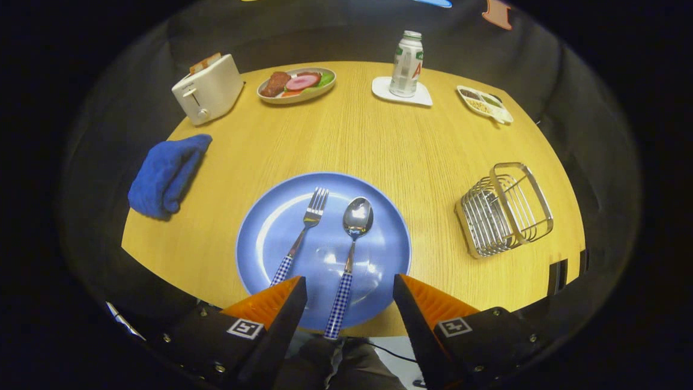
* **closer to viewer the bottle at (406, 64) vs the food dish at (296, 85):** The bottle.
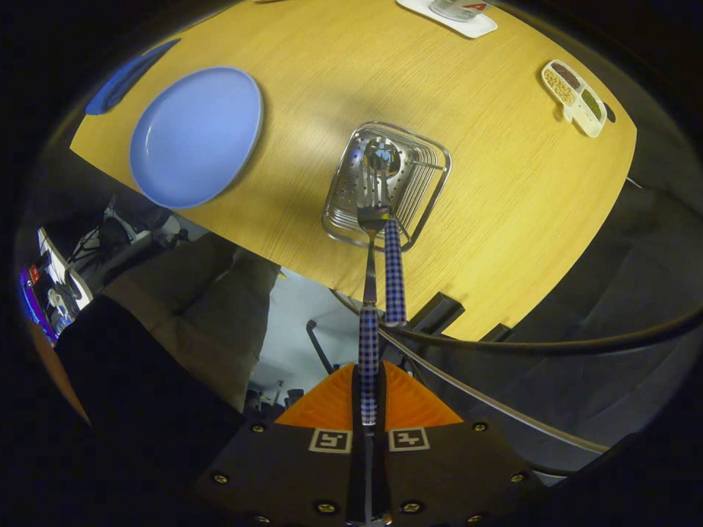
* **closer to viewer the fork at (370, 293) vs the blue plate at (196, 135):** The fork.
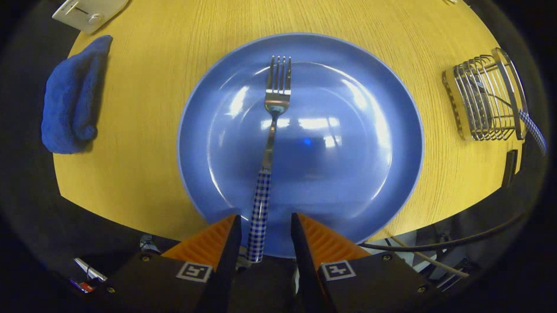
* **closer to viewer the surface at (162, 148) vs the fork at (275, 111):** The fork at (275, 111).
